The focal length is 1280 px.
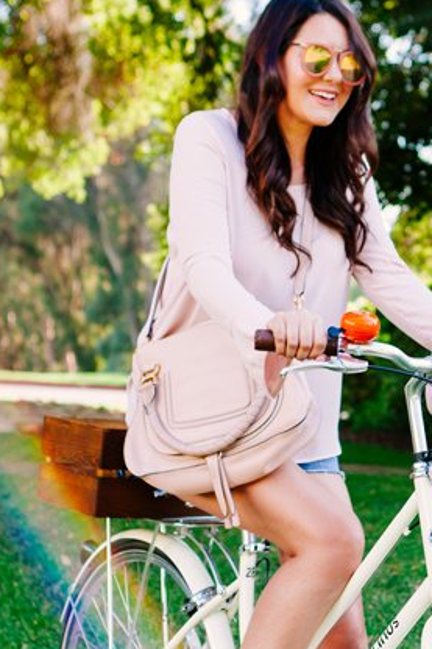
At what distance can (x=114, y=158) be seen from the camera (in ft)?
129

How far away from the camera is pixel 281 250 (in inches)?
117

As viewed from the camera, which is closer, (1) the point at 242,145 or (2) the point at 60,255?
(1) the point at 242,145

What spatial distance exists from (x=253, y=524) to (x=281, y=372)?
565mm

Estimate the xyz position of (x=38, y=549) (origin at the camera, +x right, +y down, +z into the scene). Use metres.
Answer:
(-1.04, 1.32, 7.53)

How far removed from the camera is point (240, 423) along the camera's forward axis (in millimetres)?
2722

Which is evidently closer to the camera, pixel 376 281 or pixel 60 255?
pixel 376 281

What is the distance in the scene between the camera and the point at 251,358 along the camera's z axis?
270 centimetres

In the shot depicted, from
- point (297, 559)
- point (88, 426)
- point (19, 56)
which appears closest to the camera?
point (297, 559)

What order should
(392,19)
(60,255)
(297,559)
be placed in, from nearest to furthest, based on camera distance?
1. (297,559)
2. (392,19)
3. (60,255)

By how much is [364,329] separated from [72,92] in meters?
18.5

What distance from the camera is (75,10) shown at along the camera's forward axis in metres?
19.4

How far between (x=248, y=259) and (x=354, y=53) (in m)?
0.52

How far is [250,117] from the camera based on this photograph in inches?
117

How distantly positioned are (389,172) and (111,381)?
17.8 meters

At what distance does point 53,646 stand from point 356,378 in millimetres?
9992

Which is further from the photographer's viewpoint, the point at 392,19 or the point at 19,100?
the point at 19,100

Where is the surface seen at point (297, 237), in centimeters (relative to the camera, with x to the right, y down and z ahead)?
(19, -20, 302)

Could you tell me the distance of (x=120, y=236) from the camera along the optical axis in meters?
49.6

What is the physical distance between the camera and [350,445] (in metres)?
13.9

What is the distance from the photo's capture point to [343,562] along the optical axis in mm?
2676

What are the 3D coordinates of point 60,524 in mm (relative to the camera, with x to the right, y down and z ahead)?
(-1009, 1300, 8343)

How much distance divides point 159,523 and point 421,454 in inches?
42.8
